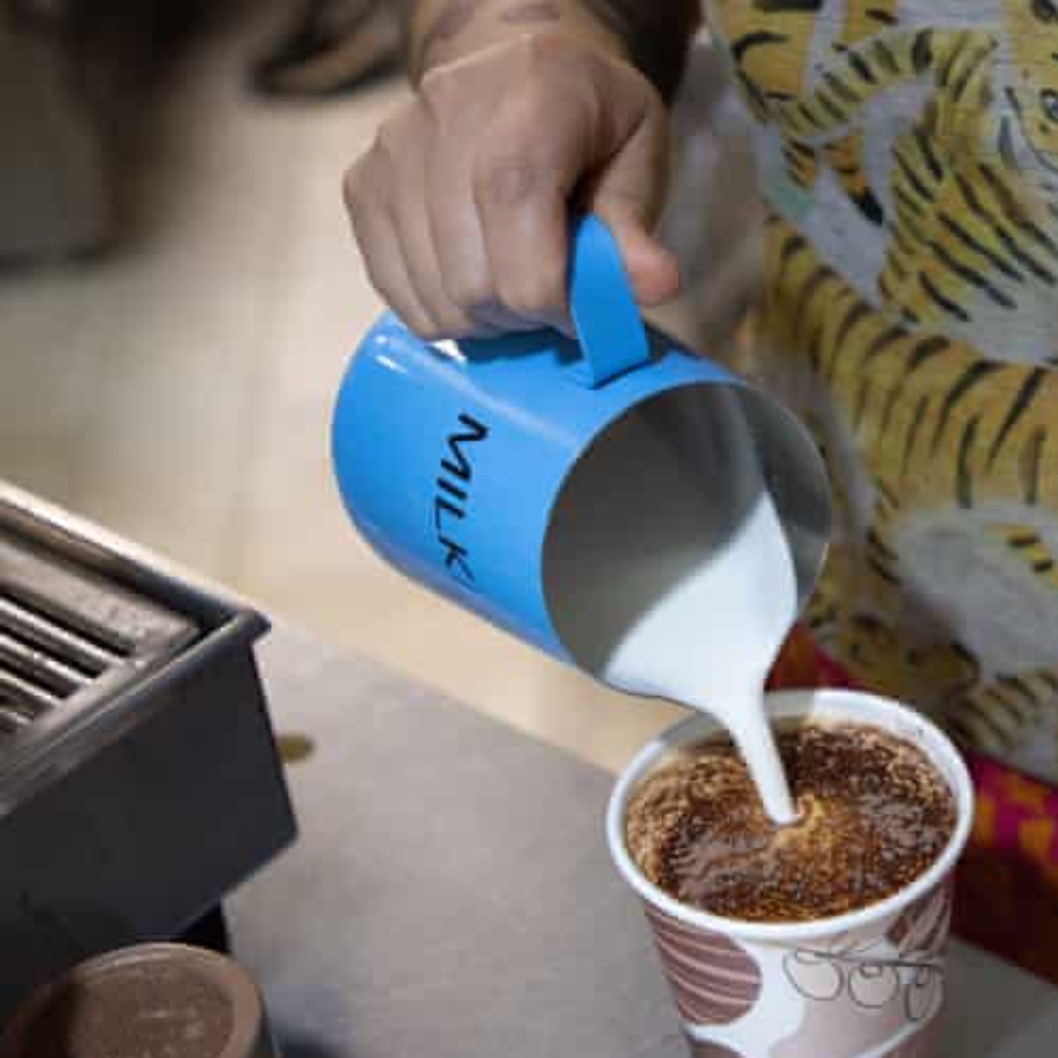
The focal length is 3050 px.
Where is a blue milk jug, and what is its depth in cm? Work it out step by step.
Location: (567, 463)
Edge pixels: (333, 446), (825, 484)
Size in the image = √((825 - 333)² + (484 - 446)²) = 493 px
Real size ≈ 12.3 cm
Distance = focal length × real size / size in the image = 3050 × 12.3 / 493 = 76.1 cm
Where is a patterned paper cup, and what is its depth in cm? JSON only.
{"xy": [810, 989], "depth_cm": 73.1}
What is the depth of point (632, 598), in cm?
80.5
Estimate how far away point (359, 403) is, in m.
0.769
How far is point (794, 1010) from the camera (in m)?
0.735
